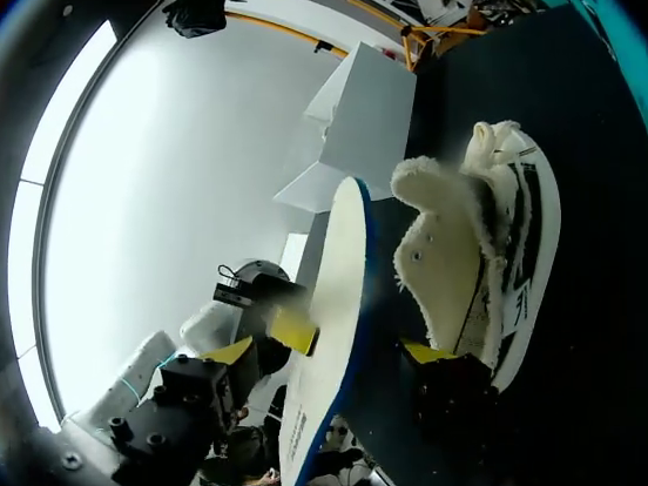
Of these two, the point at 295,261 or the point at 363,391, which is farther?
the point at 295,261

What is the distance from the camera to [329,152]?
34.2cm

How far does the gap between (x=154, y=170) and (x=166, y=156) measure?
0.117 meters

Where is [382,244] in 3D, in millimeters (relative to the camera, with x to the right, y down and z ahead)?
(92, 2, 388)

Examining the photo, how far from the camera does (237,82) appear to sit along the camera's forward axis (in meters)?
1.372

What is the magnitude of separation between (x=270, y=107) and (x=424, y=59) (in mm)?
1281

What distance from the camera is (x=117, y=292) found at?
1.193 m

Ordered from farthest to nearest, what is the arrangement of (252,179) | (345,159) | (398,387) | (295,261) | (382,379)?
(252,179)
(295,261)
(345,159)
(382,379)
(398,387)

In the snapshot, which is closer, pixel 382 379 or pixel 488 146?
pixel 488 146

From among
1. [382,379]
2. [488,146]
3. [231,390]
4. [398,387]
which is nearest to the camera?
[231,390]

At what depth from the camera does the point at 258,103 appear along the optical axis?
143.8cm

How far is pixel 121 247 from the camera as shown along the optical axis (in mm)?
1204

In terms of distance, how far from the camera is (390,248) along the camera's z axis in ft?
1.200

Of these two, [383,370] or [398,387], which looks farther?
[383,370]

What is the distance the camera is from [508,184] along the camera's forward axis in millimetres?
132

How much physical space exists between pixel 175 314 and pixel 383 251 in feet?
4.904

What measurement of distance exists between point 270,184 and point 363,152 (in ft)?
4.127

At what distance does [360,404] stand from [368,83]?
0.518m

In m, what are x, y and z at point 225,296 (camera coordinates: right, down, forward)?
(-0.090, 0.048, 0.212)

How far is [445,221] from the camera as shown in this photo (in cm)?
18.0

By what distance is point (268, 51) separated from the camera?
1.392 m

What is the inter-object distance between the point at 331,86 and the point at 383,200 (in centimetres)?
33.6

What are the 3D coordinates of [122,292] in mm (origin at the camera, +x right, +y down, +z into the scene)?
(-1332, 307, 1208)
